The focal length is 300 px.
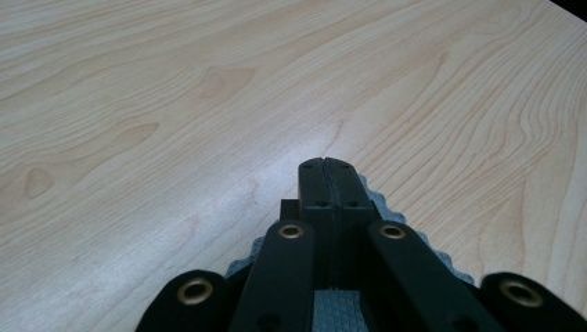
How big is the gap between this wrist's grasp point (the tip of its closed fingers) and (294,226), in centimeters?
3.9

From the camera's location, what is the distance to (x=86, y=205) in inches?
5.32

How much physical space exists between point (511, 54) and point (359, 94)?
0.476 ft

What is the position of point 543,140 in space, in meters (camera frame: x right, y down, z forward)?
(0.163, -0.017, 0.195)

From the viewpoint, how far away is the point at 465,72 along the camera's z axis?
21.7 centimetres

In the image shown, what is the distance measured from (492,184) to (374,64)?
10.6 centimetres

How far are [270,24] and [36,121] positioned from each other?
152mm

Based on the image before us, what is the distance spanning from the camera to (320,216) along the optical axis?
0.083m

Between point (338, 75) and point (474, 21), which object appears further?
point (474, 21)

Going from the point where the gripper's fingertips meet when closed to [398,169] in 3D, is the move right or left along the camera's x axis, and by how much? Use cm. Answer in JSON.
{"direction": "right", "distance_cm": 4.9}

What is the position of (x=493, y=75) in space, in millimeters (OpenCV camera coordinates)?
(148, -67, 221)

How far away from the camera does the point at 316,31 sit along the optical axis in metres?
0.217

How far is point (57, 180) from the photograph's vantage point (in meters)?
0.139

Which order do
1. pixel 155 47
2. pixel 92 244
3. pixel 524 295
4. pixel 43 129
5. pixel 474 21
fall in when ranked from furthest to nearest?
pixel 474 21 > pixel 155 47 > pixel 43 129 > pixel 92 244 > pixel 524 295

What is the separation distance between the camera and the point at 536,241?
0.158 meters

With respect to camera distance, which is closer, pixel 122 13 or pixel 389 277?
pixel 389 277

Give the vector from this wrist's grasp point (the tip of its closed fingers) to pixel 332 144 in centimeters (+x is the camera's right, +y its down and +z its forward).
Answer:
(1.3, -2.0, 5.7)

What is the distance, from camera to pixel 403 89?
0.656 feet

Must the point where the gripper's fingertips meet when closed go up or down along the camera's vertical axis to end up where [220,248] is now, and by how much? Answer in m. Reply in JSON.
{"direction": "down", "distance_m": 0.029}

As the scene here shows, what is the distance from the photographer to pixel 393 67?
209 millimetres

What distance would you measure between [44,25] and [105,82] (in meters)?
0.062

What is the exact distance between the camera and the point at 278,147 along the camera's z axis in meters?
0.164

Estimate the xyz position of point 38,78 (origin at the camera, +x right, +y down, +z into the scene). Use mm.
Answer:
(-141, -49, 164)

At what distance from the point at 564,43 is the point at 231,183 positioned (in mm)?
303

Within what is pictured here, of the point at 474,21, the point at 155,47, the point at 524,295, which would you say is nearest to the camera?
the point at 524,295

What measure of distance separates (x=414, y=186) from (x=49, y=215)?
17.7 cm

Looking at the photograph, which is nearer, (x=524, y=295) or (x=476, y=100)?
(x=524, y=295)
